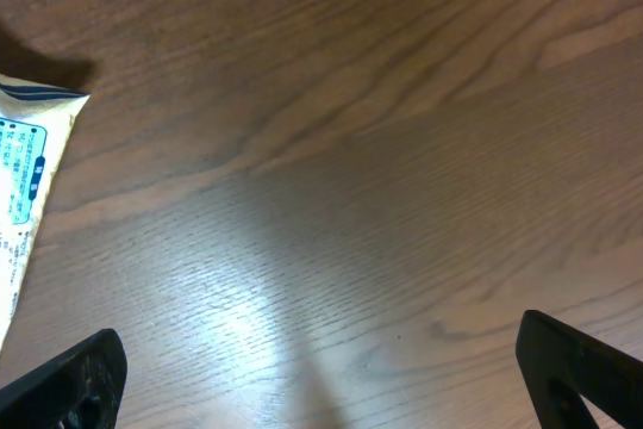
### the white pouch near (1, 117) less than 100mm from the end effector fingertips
No.

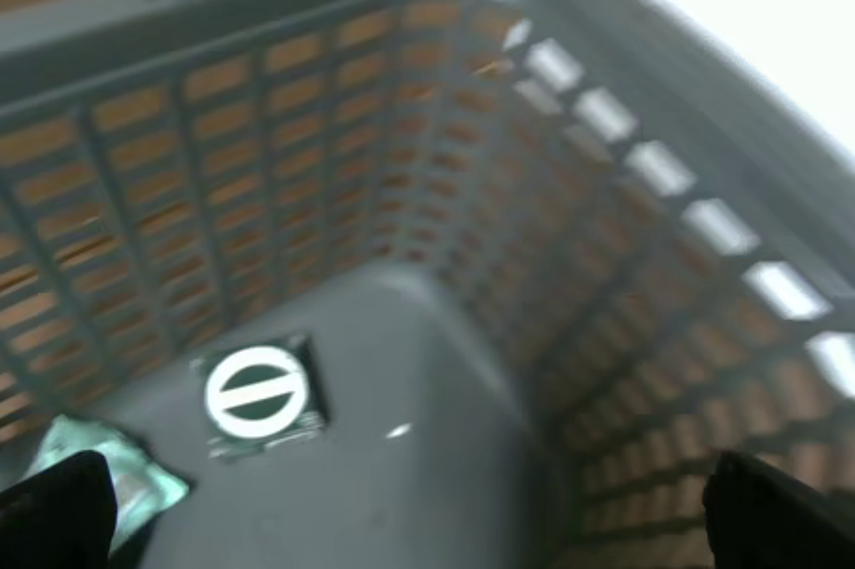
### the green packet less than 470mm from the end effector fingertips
Yes.

